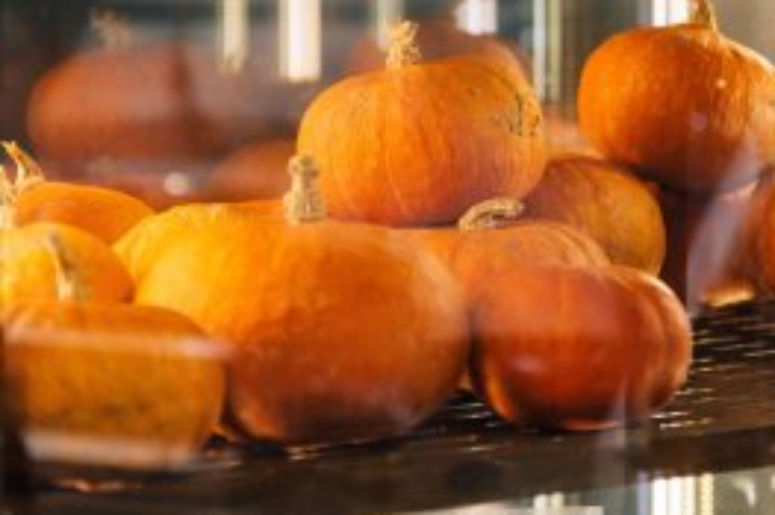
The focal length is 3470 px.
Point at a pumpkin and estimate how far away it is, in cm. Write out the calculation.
Location: (316, 319)
Endpoints: (163, 245), (455, 384)
Size in pixels = sqrt((455 - 163)^2 + (384 - 245)^2) = 323 px
Physical size: about 22.0 cm
Distance = focal length * physical size / size in pixels = 3470 * 22.0 / 323 = 236.3 cm
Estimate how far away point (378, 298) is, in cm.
237.1
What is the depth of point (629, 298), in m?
2.468
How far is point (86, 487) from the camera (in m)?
2.245
